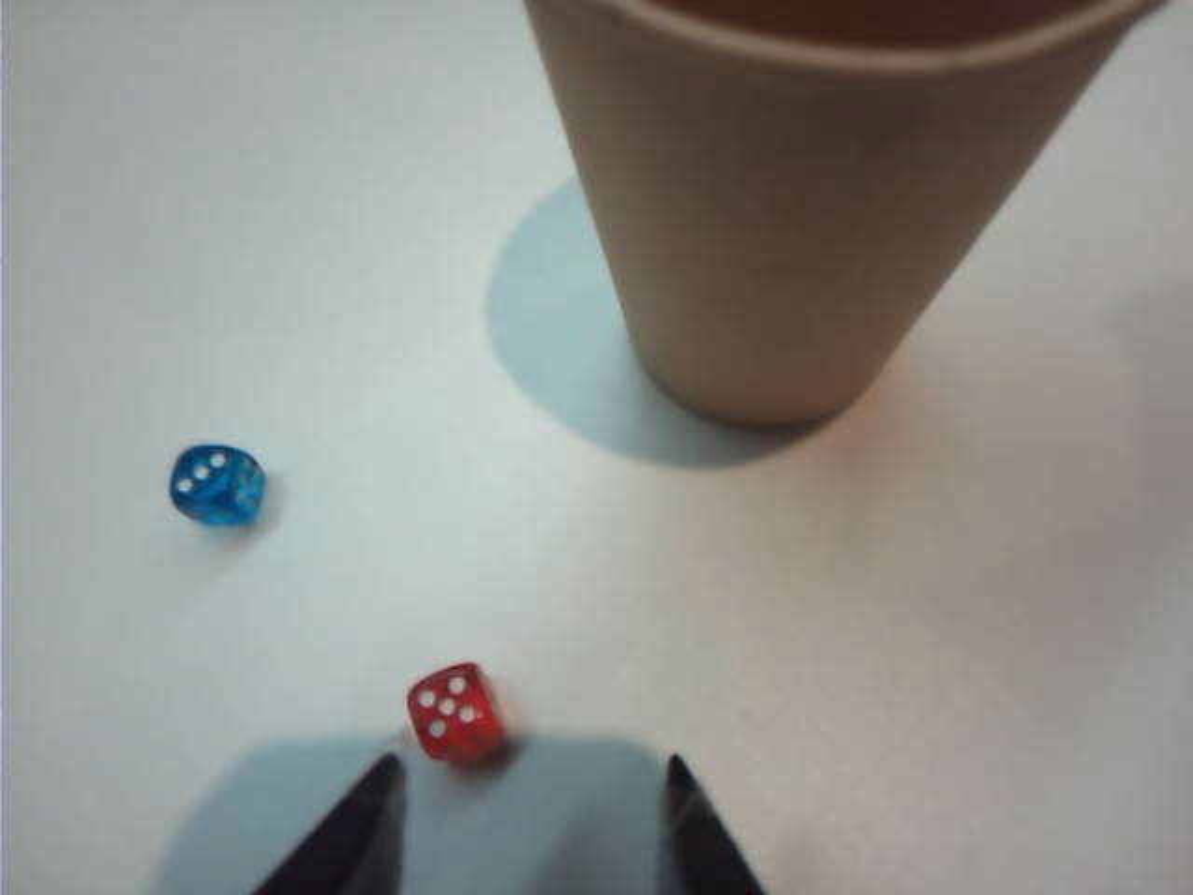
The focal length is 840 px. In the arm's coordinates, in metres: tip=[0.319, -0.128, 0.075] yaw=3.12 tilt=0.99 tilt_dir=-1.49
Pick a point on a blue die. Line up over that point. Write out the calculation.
Blue die: at (217, 483)
Spot straight below the gripper: (592, 818)
Error right in the picture ≈ -0.064 m
Error up in the picture ≈ 0.052 m
Picture right, in the arm's axes = (cos(yaw), sin(yaw)) = (cos(3.12), sin(3.12)) = (-1.000, 0.022)
Picture up, in the arm's axes = (-sin(yaw), cos(yaw)) = (-0.022, -1.000)
Move = error right * picture right + error up * picture up = -0.064 * (-1.000, 0.022) + 0.052 * (-0.022, -1.000) = (0.063, -0.053) m
New position = tip + move = (0.319, -0.128) + (0.063, -0.053) = (0.382, -0.181) m
Distance to move = sqrt(0.063^2 + (-0.053)^2) = 0.082 m
Lined up before moving (within 0.02 m)? 0.082 >= 0.02, so no
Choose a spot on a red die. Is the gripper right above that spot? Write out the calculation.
Red die: at (453, 709)
Spot straight below the gripper: (592, 818)
Error right in the picture ≈ -0.019 m
Error up in the picture ≈ 0.015 m
Picture right, in the arm's axes = (cos(yaw), sin(yaw)) = (cos(3.12), sin(3.12)) = (-1.000, 0.022)
Picture up, in the arm's axes = (-sin(yaw), cos(yaw)) = (-0.022, -1.000)
Move = error right * picture right + error up * picture up = -0.019 * (-1.000, 0.022) + 0.015 * (-0.022, -1.000) = (0.019, -0.015) m
New position = tip + move = (0.319, -0.128) + (0.019, -0.015) = (0.338, -0.143) m
Distance to move = sqrt(0.019^2 + (-0.015)^2) = 0.024 m
Lined up (within 0.02 m)? 0.024 >= 0.02, so no
